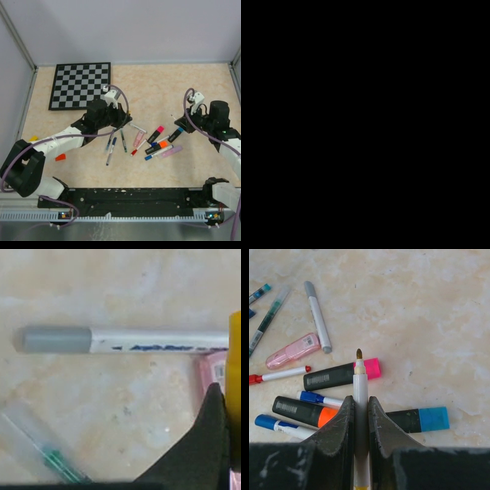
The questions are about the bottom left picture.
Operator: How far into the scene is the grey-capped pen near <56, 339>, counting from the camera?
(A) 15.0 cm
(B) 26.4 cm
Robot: B
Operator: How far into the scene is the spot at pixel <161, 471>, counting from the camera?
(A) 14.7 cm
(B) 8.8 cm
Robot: B
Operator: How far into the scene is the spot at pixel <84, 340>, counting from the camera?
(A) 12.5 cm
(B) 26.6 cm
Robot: B
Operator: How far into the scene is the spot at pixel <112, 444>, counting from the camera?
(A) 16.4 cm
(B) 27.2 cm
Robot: B
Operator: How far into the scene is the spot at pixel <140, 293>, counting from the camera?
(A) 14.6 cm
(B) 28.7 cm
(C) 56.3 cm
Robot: B
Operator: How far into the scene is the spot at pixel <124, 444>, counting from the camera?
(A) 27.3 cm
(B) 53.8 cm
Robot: A
